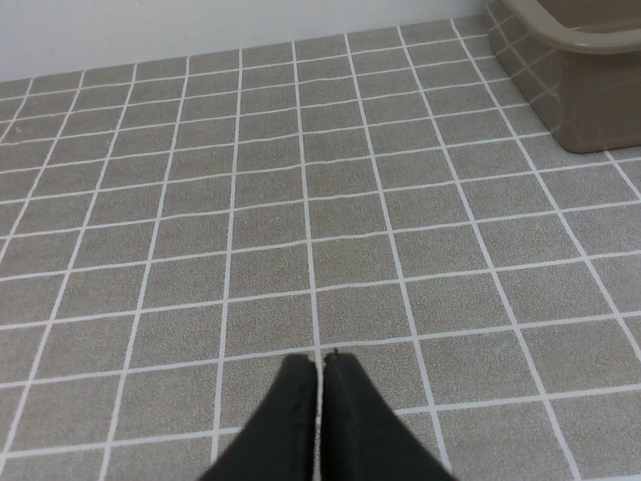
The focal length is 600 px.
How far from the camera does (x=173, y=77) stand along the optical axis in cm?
52.5

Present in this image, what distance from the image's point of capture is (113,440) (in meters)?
0.27

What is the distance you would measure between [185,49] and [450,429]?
42.7 centimetres

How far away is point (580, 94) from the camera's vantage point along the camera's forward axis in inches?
13.61

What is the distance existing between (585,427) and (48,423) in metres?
0.24

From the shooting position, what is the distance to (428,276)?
323mm

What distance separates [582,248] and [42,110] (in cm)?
42.5

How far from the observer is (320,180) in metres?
0.40

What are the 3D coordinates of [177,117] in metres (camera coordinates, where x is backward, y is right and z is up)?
(-0.473, -0.112, 0.096)

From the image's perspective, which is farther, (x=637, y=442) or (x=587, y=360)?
(x=587, y=360)

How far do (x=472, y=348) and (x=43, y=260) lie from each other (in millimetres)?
252

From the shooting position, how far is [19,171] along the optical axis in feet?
1.43

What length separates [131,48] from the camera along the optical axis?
544 millimetres

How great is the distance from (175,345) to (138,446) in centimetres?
5.6

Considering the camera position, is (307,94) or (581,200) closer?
(581,200)

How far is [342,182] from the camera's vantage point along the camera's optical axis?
15.41 inches

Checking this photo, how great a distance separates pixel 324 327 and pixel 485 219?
0.12 m

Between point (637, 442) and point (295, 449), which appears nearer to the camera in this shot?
point (295, 449)

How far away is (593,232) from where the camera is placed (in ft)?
1.10

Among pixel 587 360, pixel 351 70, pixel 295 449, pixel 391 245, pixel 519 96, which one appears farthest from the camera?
pixel 351 70

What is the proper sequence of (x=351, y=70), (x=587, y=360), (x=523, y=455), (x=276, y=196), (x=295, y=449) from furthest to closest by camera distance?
(x=351, y=70)
(x=276, y=196)
(x=587, y=360)
(x=523, y=455)
(x=295, y=449)

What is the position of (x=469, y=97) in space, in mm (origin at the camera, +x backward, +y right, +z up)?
(-453, 111, 106)

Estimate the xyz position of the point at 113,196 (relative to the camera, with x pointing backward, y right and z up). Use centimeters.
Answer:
(-40.2, -13.9, 3.0)
